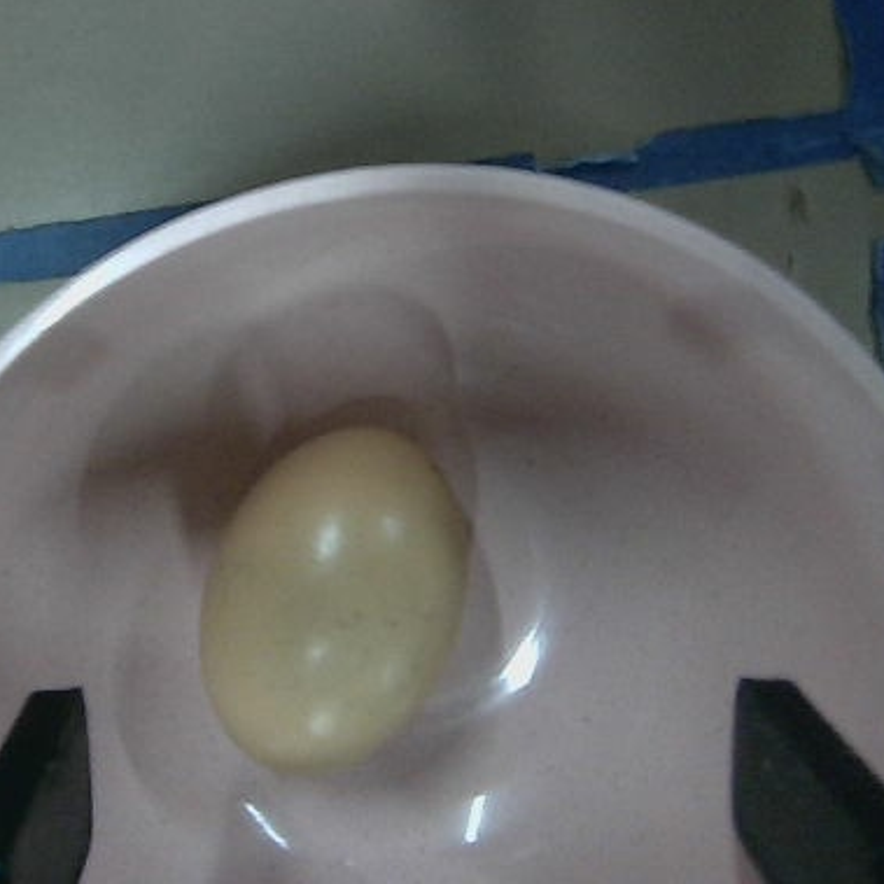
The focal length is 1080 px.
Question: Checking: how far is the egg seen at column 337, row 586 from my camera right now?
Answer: Around 17.6 centimeters.

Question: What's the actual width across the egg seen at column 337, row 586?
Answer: Around 4.2 centimeters.

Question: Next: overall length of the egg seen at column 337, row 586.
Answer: Around 5.9 centimeters.

